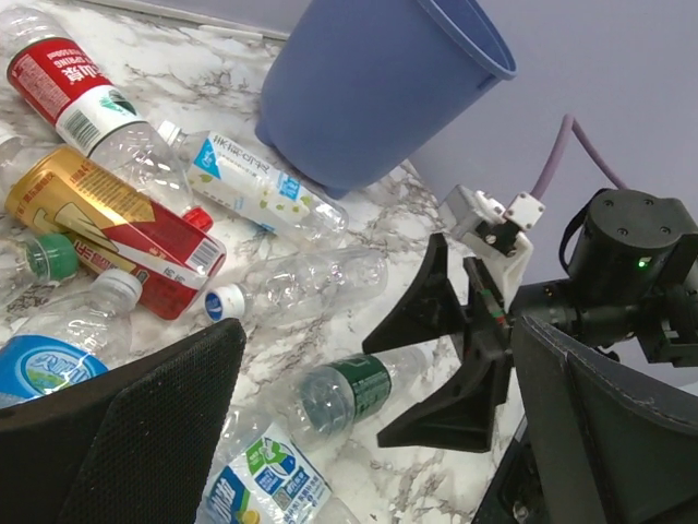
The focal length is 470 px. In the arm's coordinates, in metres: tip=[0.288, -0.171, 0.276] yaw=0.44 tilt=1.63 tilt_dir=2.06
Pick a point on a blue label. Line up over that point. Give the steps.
Blue label: at (39, 365)
Where the gripper would land: (103, 523)
Offset right in the picture: about -0.076 m
Offset up in the picture: about 0.055 m
Picture right, in the arm's axes = (cos(yaw), sin(yaw)) = (cos(0.44), sin(0.44)) = (0.905, 0.426)
Picture up, in the arm's axes = (-sin(yaw), cos(yaw)) = (-0.426, 0.905)
Move = offset right * picture right + offset up * picture up = -0.076 * (0.905, 0.426) + 0.055 * (-0.426, 0.905) = (-0.092, 0.017) m
New position = tip + move = (0.288, -0.171) + (-0.092, 0.017) = (0.196, -0.154) m
Length of the move = sqrt((-0.092)^2 + 0.017^2) = 0.094 m
Lined up before the move (within 0.02 m)? 0.094 >= 0.02, so no
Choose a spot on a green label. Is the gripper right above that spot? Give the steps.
Green label: at (361, 368)
Where the gripper would land: (103, 523)
Offset right in the picture: about 0.149 m
Offset up in the picture: about 0.144 m
Picture right, in the arm's axes = (cos(yaw), sin(yaw)) = (cos(0.44), sin(0.44)) = (0.905, 0.426)
Picture up, in the arm's axes = (-sin(yaw), cos(yaw)) = (-0.426, 0.905)
Move = offset right * picture right + offset up * picture up = 0.149 * (0.905, 0.426) + 0.144 * (-0.426, 0.905) = (0.074, 0.194) m
New position = tip + move = (0.288, -0.171) + (0.074, 0.194) = (0.362, 0.023) m
Length of the move = sqrt(0.074^2 + 0.194^2) = 0.208 m
Lined up (within 0.02 m)? 0.208 >= 0.02, so no
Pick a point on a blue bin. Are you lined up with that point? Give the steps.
Blue bin: at (386, 64)
Where the gripper would land: (103, 523)
Offset right in the picture: about 0.055 m
Offset up in the picture: about 0.401 m
Picture right, in the arm's axes = (cos(yaw), sin(yaw)) = (cos(0.44), sin(0.44)) = (0.905, 0.426)
Picture up, in the arm's axes = (-sin(yaw), cos(yaw)) = (-0.426, 0.905)
Move = offset right * picture right + offset up * picture up = 0.055 * (0.905, 0.426) + 0.401 * (-0.426, 0.905) = (-0.121, 0.386) m
New position = tip + move = (0.288, -0.171) + (-0.121, 0.386) = (0.167, 0.215) m
Length of the move = sqrt((-0.121)^2 + 0.386^2) = 0.405 m
Lined up (within 0.02 m)? 0.405 >= 0.02, so no
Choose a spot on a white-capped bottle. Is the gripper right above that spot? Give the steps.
White-capped bottle: at (232, 175)
Where the gripper would land: (103, 523)
Offset right in the picture: about -0.016 m, ignoring height (the point only appears right of the landing spot because of the viewpoint)
Offset up in the picture: about 0.298 m
Picture right, in the arm's axes = (cos(yaw), sin(yaw)) = (cos(0.44), sin(0.44)) = (0.905, 0.426)
Picture up, in the arm's axes = (-sin(yaw), cos(yaw)) = (-0.426, 0.905)
Move = offset right * picture right + offset up * picture up = -0.016 * (0.905, 0.426) + 0.298 * (-0.426, 0.905) = (-0.141, 0.263) m
New position = tip + move = (0.288, -0.171) + (-0.141, 0.263) = (0.147, 0.092) m
Length of the move = sqrt((-0.141)^2 + 0.263^2) = 0.298 m
Lined up (within 0.02 m)? 0.298 >= 0.02, so no
